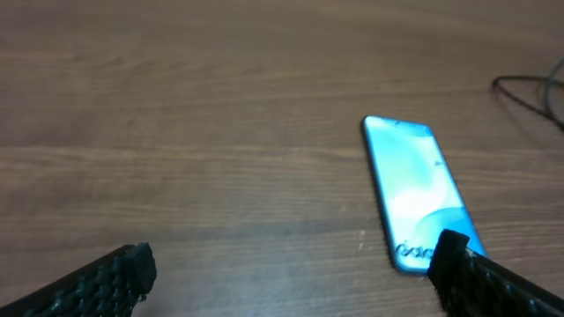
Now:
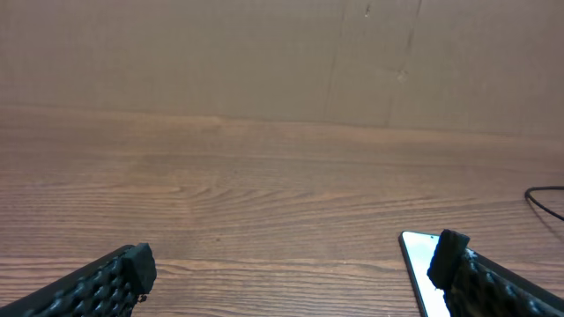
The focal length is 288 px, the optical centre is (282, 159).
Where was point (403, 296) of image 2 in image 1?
[360, 186]
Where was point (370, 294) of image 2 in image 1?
[324, 185]
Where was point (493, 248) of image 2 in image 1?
[457, 136]
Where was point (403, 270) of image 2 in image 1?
[362, 158]
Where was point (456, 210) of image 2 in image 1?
[424, 95]
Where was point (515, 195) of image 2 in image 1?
[483, 82]
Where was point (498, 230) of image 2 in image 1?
[463, 118]
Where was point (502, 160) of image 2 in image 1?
[474, 47]
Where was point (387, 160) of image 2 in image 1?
[353, 38]
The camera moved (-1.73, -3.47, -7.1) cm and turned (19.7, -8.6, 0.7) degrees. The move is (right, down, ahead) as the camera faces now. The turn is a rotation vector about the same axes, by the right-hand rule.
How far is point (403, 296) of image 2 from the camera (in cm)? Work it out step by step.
Match in image 1: (360, 186)
Lens distortion: small
With the camera's turn undone = (360, 186) rotated by (-19.7, 8.6, -0.7) degrees = (421, 297)
Disparity in x = 421 - 403 = 18 px
Pixels from centre = 421 - 282 = 139 px
Depth = (focal length * move right - pixels from centre * move ahead) / disparity = (288 * (-1.73) - 139 * (-7.1)) / 18 = (-498.24 - (-986.9)) / 18 = 488.66 / 18 = 27.1 cm
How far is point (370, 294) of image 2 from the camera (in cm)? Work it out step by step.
Match in image 1: (324, 185)
Lens distortion: small
With the camera's turn undone = (324, 185) rotated by (-19.7, 8.6, -0.7) degrees = (378, 295)
Disparity in x = 378 - 370 = 8 px, too small to triangulate
Estimated depth: about 27.7 cm
